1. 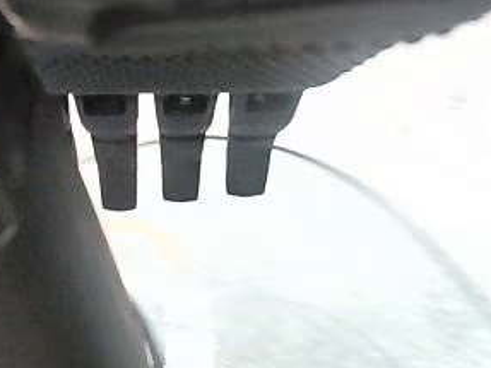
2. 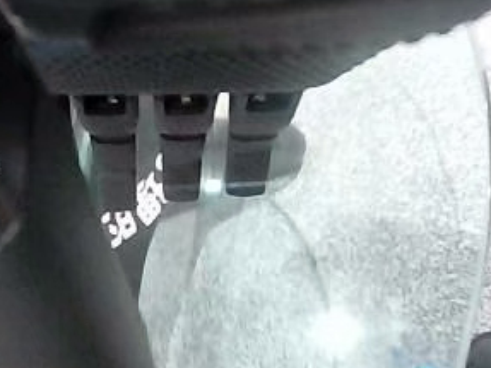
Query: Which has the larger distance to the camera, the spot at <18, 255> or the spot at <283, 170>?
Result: The spot at <283, 170>
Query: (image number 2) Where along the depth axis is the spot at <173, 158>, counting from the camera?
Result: About 5.1 inches
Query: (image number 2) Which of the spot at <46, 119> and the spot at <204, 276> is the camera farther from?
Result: The spot at <204, 276>
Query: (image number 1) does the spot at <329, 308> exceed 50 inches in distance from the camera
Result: No
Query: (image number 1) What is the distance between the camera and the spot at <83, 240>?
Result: About 2.9 inches
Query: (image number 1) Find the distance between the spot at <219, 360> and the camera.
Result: About 27.0 inches
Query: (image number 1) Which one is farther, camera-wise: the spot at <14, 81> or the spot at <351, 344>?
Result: The spot at <351, 344>
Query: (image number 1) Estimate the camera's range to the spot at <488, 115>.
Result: About 29.5 inches
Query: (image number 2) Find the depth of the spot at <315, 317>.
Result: About 10.3 inches
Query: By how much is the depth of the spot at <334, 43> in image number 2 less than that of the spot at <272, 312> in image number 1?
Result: 24.6 inches
